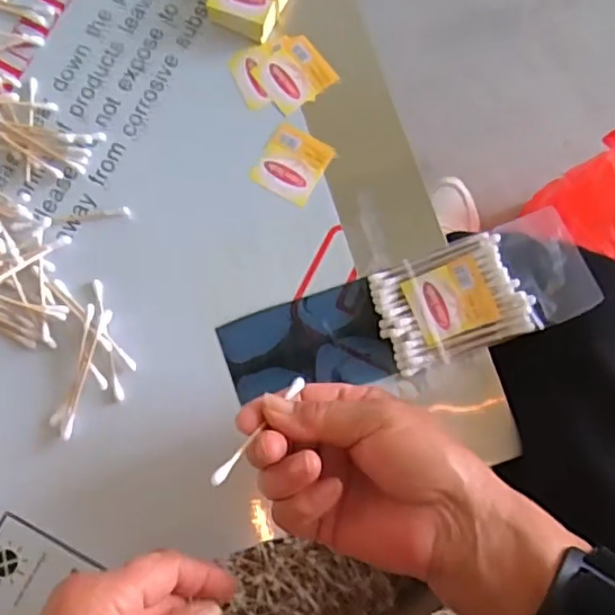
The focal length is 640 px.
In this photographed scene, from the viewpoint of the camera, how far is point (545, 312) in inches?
13.89

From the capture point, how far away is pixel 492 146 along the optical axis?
2.874 feet

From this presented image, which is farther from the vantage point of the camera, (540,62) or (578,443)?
(540,62)

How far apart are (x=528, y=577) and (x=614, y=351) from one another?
0.451 ft

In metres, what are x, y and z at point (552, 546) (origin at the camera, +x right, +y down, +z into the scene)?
(0.100, 0.098, 0.260)

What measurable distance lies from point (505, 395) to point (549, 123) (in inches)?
24.47

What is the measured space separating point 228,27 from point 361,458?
286 mm

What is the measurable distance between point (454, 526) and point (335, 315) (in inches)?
5.69

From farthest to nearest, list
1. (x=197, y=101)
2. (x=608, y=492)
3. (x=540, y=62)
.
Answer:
(x=540, y=62) → (x=197, y=101) → (x=608, y=492)

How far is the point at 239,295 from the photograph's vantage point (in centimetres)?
37.9

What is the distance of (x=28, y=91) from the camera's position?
0.404m

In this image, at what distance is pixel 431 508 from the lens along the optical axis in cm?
27.7

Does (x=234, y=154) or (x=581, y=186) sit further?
(x=581, y=186)

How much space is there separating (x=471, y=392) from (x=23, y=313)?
0.865 ft

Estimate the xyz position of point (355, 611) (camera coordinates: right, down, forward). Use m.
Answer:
(0.053, 0.339, 0.710)

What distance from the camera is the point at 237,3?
396 millimetres

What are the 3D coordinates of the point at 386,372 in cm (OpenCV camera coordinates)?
(4.6, 3.7, 36.6)

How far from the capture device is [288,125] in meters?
0.399

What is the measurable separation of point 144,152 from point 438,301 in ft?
0.667

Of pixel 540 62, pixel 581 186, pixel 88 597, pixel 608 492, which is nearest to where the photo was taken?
pixel 88 597

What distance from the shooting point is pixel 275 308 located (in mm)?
379

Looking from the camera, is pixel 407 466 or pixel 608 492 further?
pixel 608 492

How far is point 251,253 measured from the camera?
1.261 feet
